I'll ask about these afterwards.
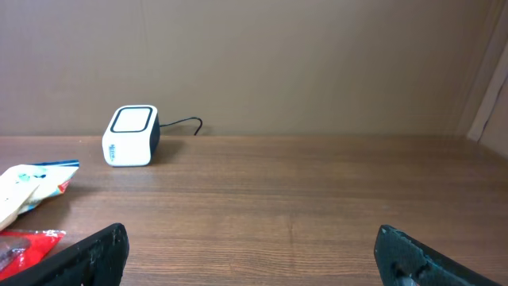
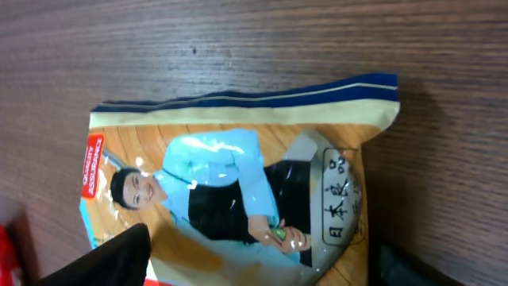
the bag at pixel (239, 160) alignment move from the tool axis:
0.00 meters left and 0.03 meters up
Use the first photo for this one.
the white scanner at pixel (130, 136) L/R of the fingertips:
left
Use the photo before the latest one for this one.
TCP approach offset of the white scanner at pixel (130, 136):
0.37 meters
